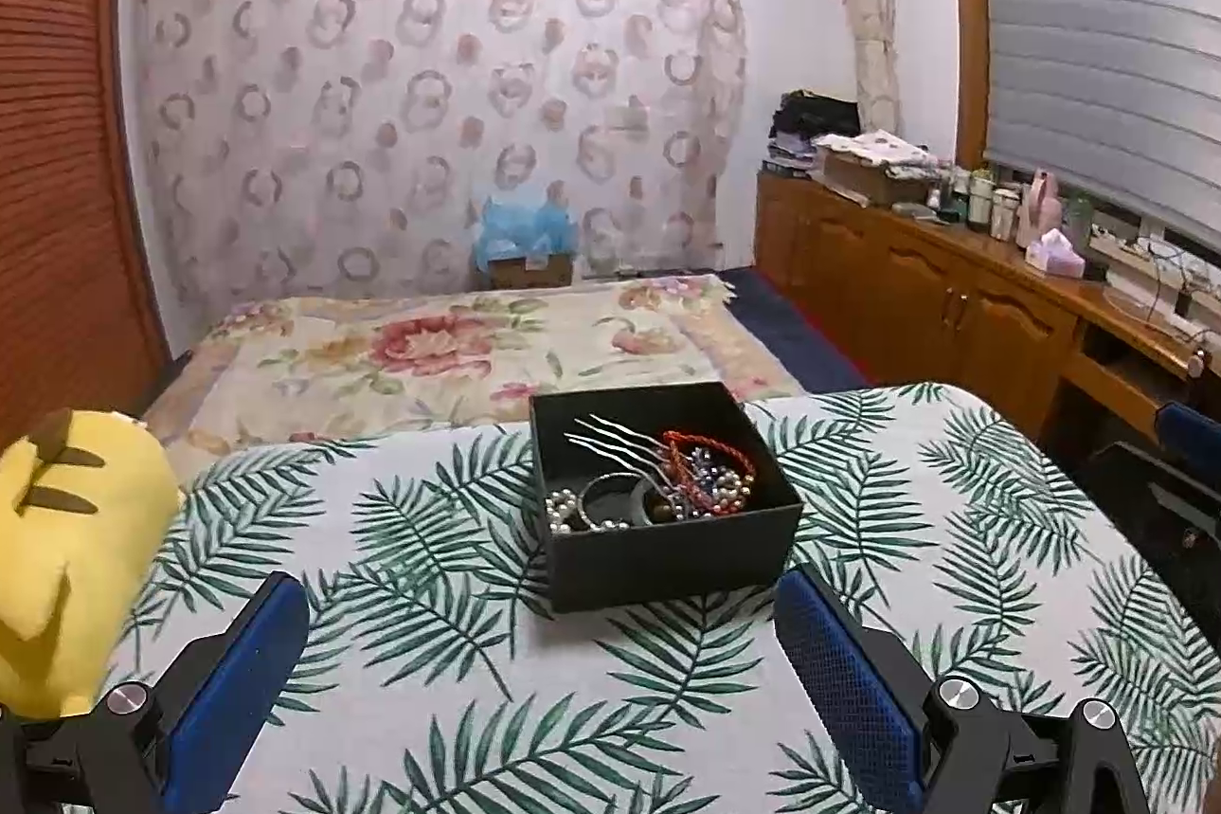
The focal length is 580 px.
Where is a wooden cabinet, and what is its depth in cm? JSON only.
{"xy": [957, 278], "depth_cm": 124.7}
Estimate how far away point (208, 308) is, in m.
2.02
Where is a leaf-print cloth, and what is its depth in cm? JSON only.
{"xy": [448, 759], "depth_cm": 21.4}
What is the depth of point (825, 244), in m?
1.81
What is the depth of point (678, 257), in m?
2.23
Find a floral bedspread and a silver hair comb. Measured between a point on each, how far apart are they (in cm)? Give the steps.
Floral bedspread: at (469, 343), depth ≈ 124.1 cm
Silver hair comb: at (610, 441), depth ≈ 36.2 cm
Gap in the image plane ≈ 25.8 cm
Depth gap = 124.1 - 36.2 = 87.9 cm
Straight-line distance = sqrt(gap in the image plane^2 + depth gap^2) = sqrt(25.8^2 + 87.9^2) = 91.6 cm
